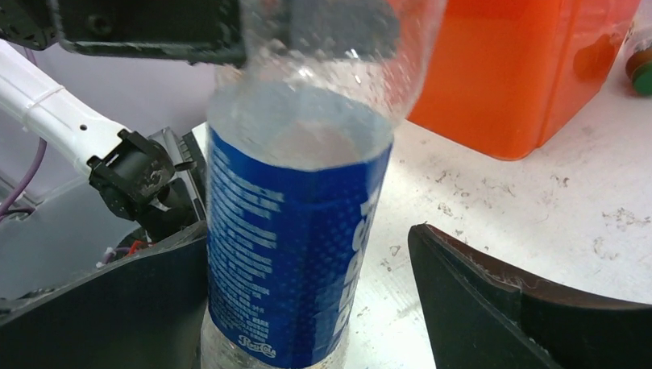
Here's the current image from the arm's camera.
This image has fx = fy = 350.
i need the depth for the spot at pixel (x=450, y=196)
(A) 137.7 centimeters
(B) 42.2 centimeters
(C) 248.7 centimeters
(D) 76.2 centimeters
(B)

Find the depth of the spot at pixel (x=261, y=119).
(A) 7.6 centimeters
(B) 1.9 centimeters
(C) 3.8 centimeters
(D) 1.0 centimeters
(A)

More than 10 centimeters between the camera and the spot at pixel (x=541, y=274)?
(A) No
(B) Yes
(B)

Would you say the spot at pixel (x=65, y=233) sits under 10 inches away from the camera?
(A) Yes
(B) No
(B)

